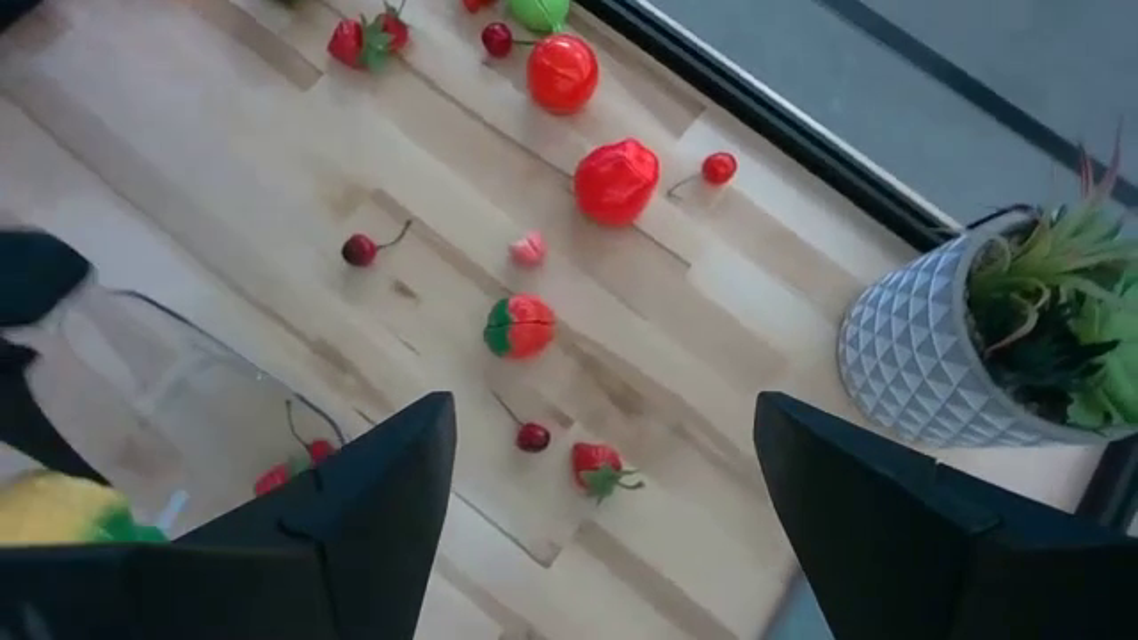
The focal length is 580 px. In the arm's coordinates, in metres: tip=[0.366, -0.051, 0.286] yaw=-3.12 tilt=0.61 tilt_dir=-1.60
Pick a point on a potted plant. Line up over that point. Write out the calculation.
Potted plant: pixel (996, 329)
Going straight down, the gripper lands at: (565, 450)
Error right in the picture ~ 0.221 m
Error up in the picture ~ 0.058 m
Picture right, in the arm's axes = (cos(yaw), sin(yaw)) = (cos(-3.12), sin(-3.12)) = (-1.000, -0.022)
Picture up, in the arm's axes = (-sin(yaw), cos(yaw)) = (0.022, -1.000)
Move = error right * picture right + error up * picture up = 0.221 * (-1.000, -0.022) + 0.058 * (0.022, -1.000) = (-0.220, -0.063) m
Target = tip + move = (0.366, -0.051) + (-0.220, -0.063) = (0.146, -0.114) m
Length of the move = sqrt((-0.220)**2 + (-0.063)**2) = 0.229 m
Lined up before moving (within 0.02 m)? 0.229 >= 0.02, so no
